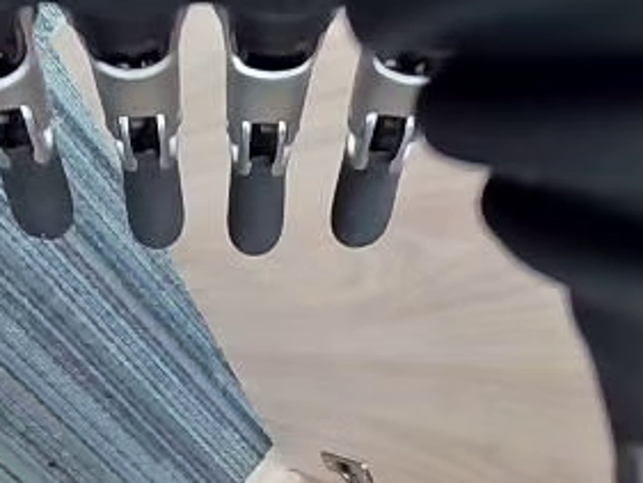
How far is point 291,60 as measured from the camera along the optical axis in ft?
0.421

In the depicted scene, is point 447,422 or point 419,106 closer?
point 419,106

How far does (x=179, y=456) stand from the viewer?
646 mm

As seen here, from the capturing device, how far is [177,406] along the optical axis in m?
0.648

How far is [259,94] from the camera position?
13.7cm

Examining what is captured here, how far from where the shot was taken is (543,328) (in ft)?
1.082

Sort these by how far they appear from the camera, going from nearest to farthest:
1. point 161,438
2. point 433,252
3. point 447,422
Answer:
point 433,252
point 447,422
point 161,438

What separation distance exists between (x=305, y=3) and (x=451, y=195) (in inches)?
10.63

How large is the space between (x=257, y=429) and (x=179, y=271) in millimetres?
204

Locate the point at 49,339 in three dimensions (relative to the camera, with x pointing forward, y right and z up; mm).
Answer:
(583, -238, -84)

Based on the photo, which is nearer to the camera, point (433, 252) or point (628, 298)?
point (628, 298)

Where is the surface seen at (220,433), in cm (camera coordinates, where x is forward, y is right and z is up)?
(67.3, -9.9, -19.2)

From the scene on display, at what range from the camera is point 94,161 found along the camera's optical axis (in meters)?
0.622

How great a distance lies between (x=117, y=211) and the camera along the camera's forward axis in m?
0.630

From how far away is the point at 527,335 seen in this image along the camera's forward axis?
340 mm

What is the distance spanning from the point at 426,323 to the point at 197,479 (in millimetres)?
372

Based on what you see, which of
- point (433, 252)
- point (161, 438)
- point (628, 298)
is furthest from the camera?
point (161, 438)

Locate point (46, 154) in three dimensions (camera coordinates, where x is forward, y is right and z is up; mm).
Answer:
(135, -53, 17)

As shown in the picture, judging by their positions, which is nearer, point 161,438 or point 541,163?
point 541,163

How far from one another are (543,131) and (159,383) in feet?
2.065

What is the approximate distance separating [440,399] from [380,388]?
5.2cm

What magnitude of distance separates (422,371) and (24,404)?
1.166 feet

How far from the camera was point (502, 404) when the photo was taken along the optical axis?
1.242 feet
